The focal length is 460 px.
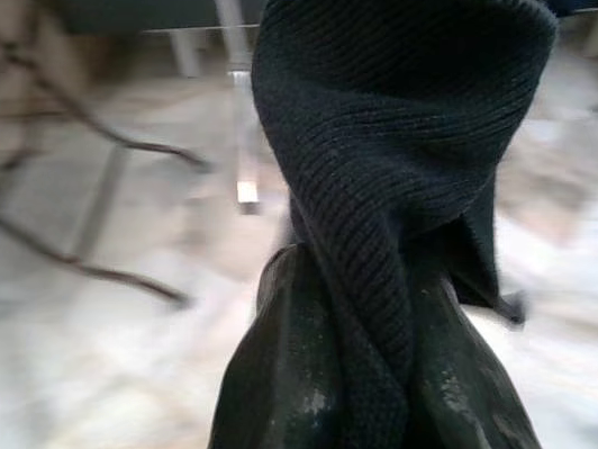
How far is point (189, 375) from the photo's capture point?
0.841m

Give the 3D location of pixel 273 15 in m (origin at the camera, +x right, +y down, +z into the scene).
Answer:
(-0.004, -0.031, 0.069)

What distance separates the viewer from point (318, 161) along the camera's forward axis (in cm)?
6.2

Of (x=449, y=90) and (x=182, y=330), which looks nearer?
(x=449, y=90)

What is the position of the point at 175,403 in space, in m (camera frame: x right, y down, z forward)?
(-0.219, 0.319, 0.814)

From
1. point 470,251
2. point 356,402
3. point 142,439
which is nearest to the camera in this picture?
point 356,402

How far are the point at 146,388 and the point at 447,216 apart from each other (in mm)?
874

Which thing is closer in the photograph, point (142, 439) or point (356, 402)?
point (356, 402)

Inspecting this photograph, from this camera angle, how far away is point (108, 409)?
0.818m

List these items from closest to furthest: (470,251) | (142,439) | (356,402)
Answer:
(356,402)
(470,251)
(142,439)

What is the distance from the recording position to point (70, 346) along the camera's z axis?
35.14 inches

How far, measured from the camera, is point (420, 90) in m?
0.068

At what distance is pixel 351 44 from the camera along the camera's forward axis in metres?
0.066

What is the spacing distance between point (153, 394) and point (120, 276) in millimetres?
227

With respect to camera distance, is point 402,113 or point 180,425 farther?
point 180,425

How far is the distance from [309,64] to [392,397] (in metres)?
0.048

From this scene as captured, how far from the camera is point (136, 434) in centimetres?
78.9

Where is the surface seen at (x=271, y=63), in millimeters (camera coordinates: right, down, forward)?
(-4, -25, 72)

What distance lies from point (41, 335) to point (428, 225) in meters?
1.018

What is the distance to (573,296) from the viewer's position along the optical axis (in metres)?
0.881

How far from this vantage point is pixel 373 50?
0.066 meters

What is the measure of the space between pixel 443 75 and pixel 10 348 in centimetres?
104.7

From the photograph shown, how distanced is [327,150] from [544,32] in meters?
0.035
